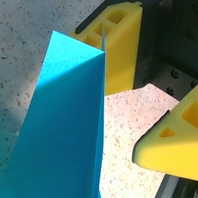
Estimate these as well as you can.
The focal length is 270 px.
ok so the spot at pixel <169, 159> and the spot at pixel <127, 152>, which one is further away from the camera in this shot The spot at pixel <127, 152>
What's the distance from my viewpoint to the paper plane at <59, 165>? 113 mm
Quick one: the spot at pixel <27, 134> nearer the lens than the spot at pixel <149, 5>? Yep
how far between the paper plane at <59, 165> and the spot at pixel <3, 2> 122 mm
